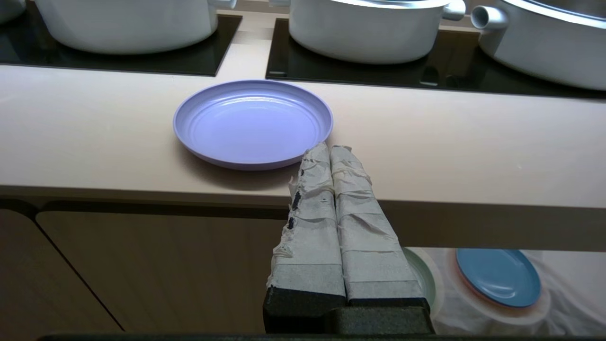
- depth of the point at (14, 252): 15.2 in
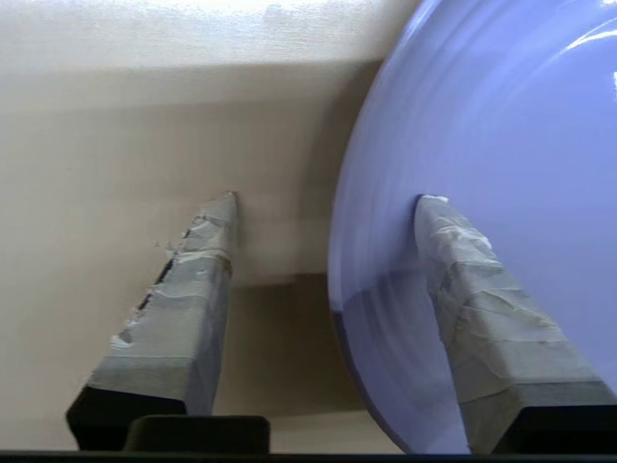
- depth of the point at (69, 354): 5.5 in
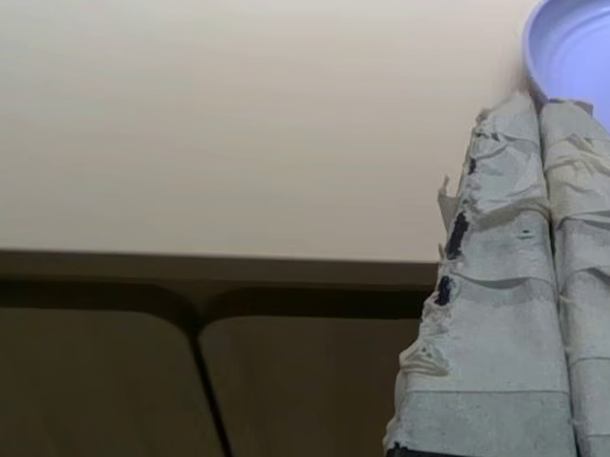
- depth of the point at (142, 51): 16.8 in
